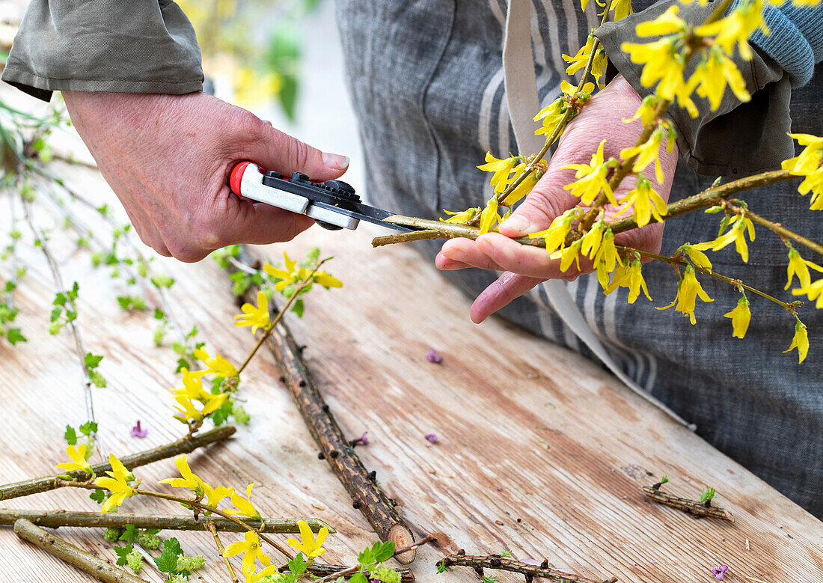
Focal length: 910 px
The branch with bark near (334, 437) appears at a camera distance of 54.4 cm.
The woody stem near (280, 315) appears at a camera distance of 54.0 cm.
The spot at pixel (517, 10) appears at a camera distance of 51.7 cm.
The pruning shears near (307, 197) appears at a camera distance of 49.5 cm.
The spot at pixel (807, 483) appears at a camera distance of 60.8 cm.
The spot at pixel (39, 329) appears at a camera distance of 65.0 cm.
